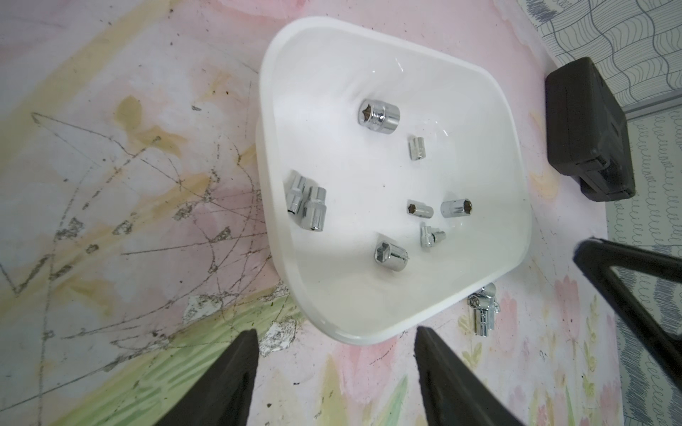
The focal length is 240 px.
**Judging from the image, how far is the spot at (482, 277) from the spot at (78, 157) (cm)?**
26.6

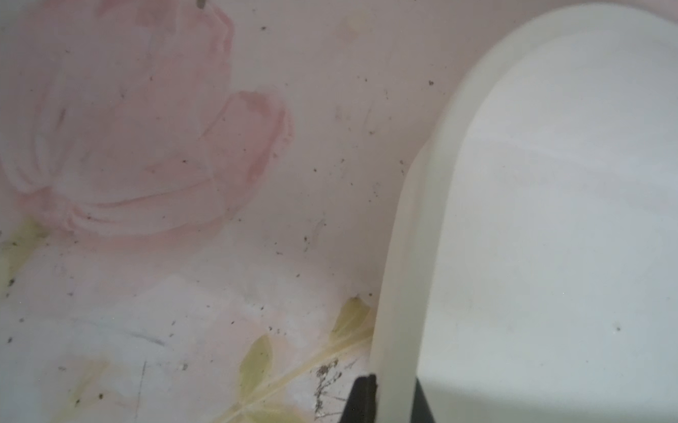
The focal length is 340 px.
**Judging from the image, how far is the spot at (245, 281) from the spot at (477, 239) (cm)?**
10.1

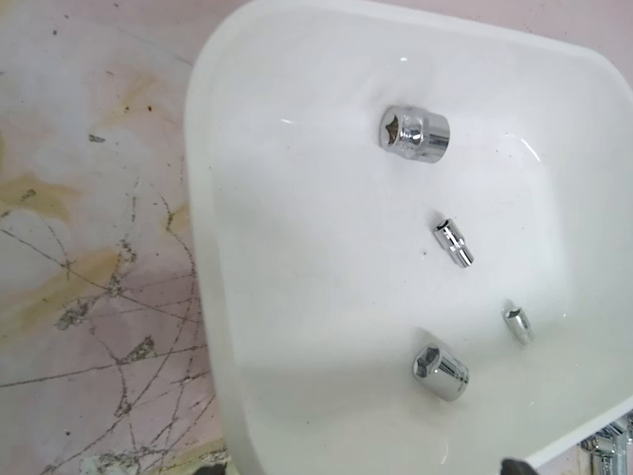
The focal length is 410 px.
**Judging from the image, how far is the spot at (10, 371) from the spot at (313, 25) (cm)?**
15.1

